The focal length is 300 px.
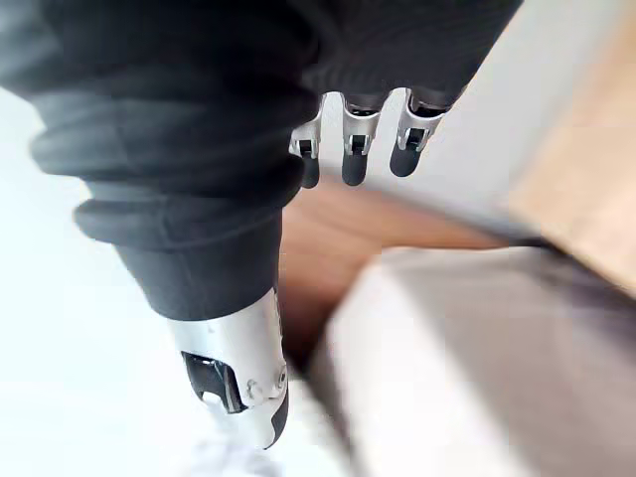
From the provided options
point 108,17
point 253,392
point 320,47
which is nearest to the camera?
point 108,17

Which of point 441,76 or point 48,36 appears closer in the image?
point 48,36

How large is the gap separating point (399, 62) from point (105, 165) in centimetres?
6.6

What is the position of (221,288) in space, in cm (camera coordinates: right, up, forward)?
(-1.8, -0.8, 6.2)

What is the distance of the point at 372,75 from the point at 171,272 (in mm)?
65

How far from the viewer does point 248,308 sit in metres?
0.069

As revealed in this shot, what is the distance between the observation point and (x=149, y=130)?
0.042m

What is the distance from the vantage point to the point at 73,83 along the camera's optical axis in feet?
0.131

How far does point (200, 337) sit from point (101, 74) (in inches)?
2.02

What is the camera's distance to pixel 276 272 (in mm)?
75

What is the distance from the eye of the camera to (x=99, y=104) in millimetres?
41

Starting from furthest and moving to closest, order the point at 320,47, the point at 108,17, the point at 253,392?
the point at 253,392
the point at 320,47
the point at 108,17

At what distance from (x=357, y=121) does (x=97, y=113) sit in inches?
5.51

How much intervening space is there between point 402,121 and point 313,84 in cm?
10.0

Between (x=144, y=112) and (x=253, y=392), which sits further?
(x=253, y=392)

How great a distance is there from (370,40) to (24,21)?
55mm

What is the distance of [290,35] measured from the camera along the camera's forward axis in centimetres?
4.7

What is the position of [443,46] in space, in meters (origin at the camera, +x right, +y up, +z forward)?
(0.030, 0.046, 0.068)

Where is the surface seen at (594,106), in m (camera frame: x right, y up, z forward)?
(0.250, 0.126, 0.258)

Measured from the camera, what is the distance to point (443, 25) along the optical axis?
6.1 centimetres

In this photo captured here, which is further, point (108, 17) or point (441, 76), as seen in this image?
point (441, 76)

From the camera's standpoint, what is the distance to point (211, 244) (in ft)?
0.180

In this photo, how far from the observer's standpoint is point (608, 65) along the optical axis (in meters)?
0.247
